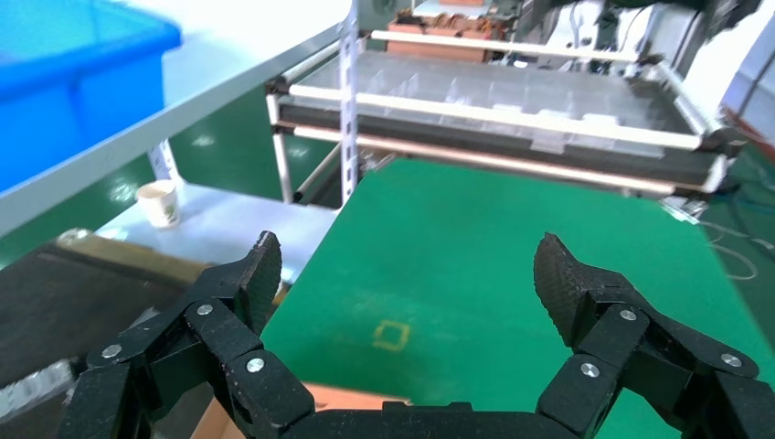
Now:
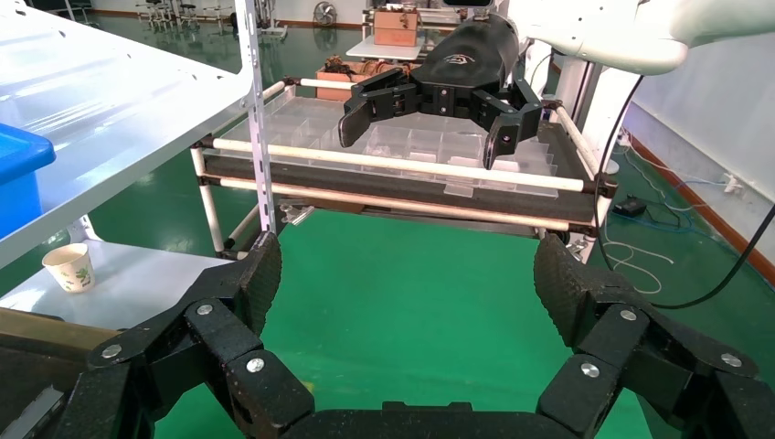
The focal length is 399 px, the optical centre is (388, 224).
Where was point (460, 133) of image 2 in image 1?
[546, 86]
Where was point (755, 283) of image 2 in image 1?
out of view
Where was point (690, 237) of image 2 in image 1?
out of view
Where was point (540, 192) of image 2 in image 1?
[642, 150]
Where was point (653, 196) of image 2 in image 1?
[750, 173]
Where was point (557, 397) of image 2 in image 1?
on the gripper
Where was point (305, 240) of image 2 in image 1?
[385, 188]
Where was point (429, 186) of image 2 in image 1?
[514, 141]
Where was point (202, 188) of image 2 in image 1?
[275, 138]
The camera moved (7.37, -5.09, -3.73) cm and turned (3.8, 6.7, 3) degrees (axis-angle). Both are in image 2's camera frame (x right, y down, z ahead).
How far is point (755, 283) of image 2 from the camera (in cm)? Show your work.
Match in image 1: out of view, so can't triangulate
Estimated depth: about 193.3 cm
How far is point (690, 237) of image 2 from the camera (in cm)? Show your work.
Match in image 1: out of view, so can't triangulate
Estimated depth: about 221.9 cm
